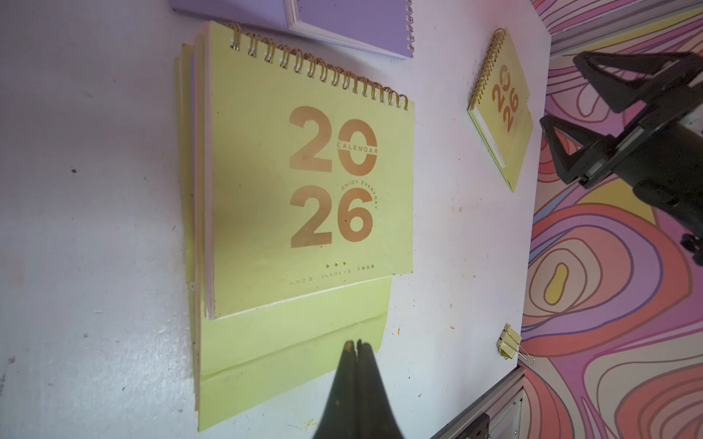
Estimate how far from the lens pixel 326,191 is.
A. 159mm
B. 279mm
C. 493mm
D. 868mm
A
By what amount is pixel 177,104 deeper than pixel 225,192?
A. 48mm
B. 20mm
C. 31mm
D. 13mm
C
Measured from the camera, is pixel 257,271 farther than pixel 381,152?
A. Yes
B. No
B
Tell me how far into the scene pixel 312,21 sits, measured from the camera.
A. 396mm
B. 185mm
B
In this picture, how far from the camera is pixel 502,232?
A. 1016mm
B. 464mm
B
